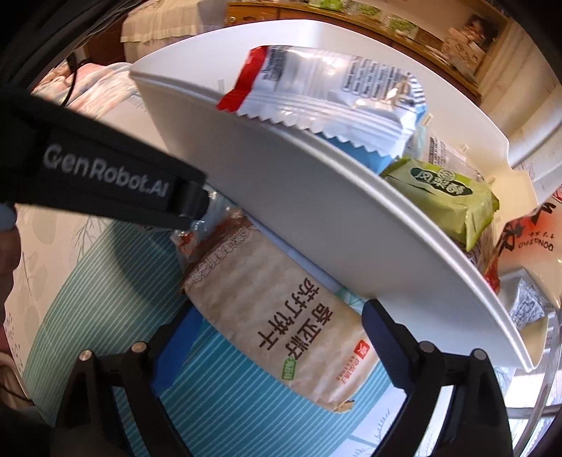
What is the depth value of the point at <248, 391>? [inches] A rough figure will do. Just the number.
5
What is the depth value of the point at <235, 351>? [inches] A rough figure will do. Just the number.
5
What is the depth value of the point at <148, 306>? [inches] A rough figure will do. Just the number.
5
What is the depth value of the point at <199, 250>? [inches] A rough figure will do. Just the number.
5
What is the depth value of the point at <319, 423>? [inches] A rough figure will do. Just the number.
4
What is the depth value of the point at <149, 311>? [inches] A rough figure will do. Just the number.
5
